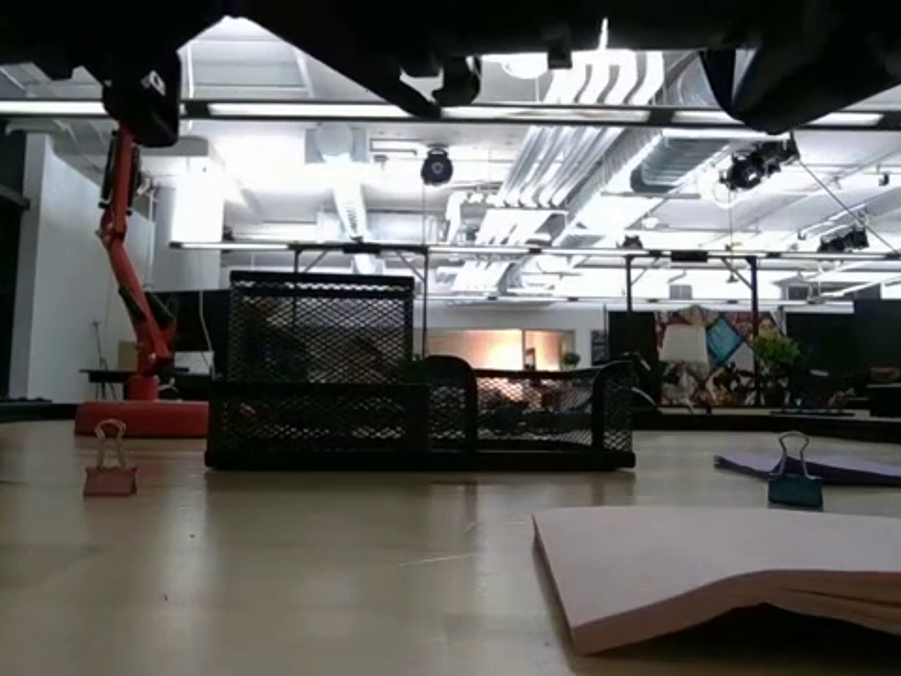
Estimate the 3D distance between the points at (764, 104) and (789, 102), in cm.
0.8
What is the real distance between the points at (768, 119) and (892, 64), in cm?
4.4
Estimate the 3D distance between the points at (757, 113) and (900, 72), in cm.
4.6
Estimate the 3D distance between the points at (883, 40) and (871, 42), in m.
0.003
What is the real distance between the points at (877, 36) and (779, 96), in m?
0.036
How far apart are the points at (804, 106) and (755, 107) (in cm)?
1.6
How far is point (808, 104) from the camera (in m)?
0.235
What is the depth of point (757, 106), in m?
0.243
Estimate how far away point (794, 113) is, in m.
0.242
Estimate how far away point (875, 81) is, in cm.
21.7
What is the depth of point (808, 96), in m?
0.230
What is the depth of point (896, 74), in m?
0.212
